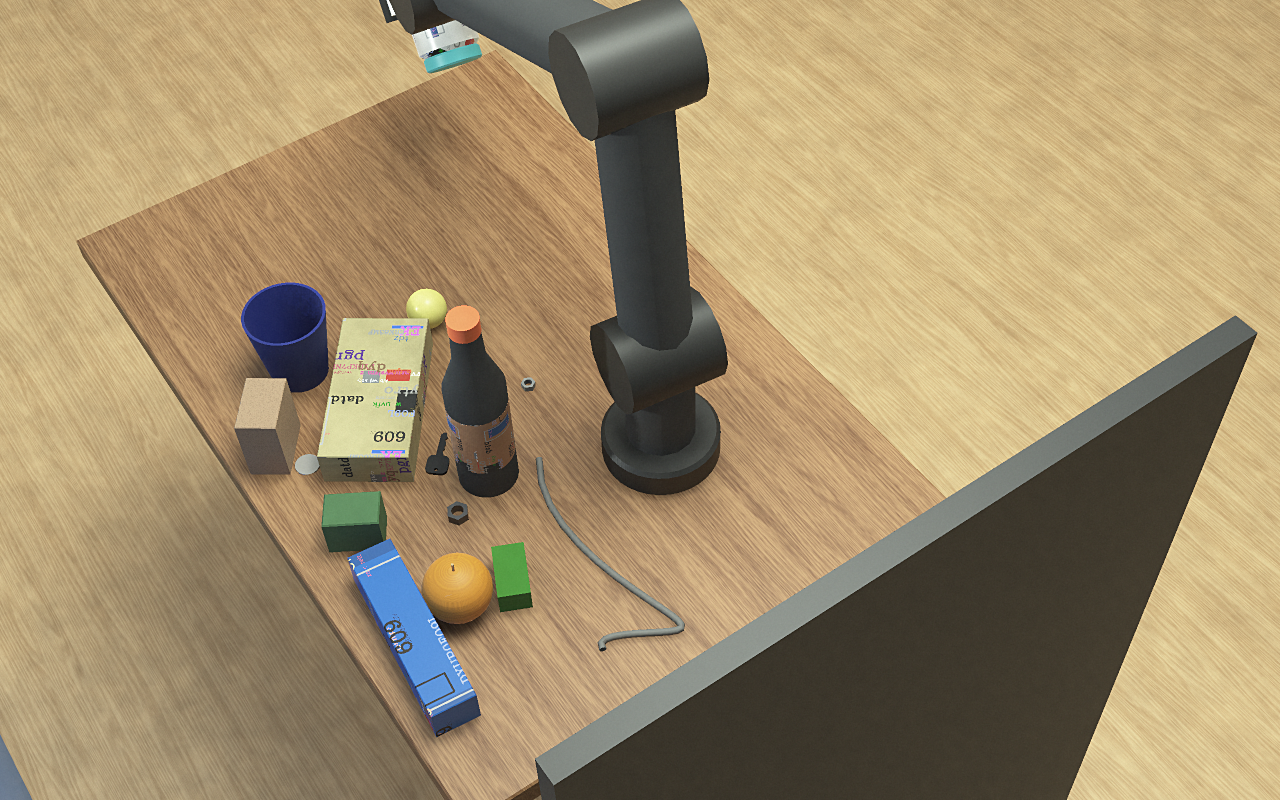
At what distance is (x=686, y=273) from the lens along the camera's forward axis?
4.698 feet

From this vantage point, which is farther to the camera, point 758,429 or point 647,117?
point 758,429

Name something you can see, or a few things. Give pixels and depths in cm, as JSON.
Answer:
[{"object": "cup", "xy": [285, 324], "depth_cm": 169.4}, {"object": "block", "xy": [353, 521], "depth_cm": 153.0}]

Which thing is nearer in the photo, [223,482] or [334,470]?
[334,470]

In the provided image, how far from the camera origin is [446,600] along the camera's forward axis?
146.8cm

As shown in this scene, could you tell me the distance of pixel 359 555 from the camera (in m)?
1.514

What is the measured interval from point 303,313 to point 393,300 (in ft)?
0.377

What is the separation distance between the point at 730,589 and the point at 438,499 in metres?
0.302

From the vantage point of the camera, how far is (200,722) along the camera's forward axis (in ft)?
7.152

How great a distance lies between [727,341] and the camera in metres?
1.715

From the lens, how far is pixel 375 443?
62.65 inches

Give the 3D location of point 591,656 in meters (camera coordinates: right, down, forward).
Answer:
(-0.044, 0.233, 1.485)

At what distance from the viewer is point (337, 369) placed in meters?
1.651

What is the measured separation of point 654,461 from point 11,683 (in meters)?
1.132

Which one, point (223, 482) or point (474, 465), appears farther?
point (223, 482)

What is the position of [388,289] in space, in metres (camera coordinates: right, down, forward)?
(-0.273, -0.120, 1.775)

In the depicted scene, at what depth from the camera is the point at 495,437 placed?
1.531 metres

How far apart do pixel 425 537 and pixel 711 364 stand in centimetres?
32.8
